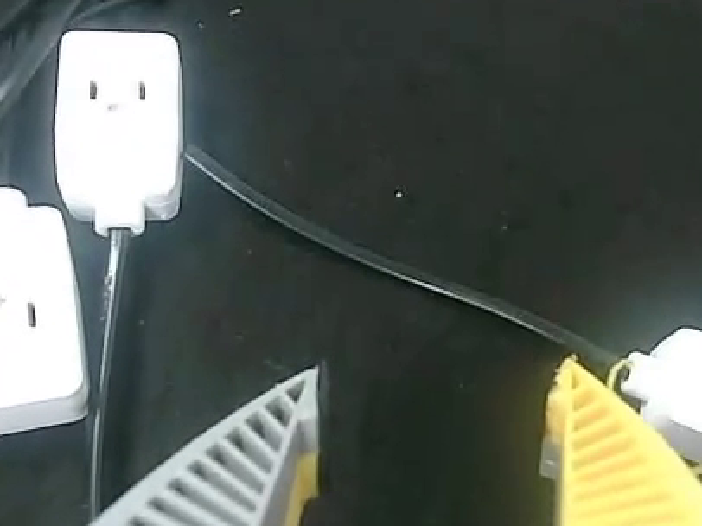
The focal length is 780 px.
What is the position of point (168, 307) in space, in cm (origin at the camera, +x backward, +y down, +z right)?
(-20.7, 1.1, -4.7)

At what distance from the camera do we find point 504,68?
0.264 m

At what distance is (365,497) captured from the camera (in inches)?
7.47

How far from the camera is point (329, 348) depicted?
8.14 inches

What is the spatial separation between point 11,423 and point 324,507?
72 millimetres

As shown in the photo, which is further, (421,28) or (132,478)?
(421,28)

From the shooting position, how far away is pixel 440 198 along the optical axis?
23.5cm

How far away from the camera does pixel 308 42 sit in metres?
0.258

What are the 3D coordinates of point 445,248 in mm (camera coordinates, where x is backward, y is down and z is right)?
(-227, -4, 27)

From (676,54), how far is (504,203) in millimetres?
100

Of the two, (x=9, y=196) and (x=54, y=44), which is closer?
(x=9, y=196)

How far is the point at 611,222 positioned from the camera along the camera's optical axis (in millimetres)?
239

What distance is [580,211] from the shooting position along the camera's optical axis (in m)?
0.239

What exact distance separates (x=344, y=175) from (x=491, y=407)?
0.080 m

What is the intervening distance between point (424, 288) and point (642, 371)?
0.203 ft

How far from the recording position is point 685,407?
0.592 ft

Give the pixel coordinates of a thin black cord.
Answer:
(389,272)

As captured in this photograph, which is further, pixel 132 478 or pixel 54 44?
pixel 54 44
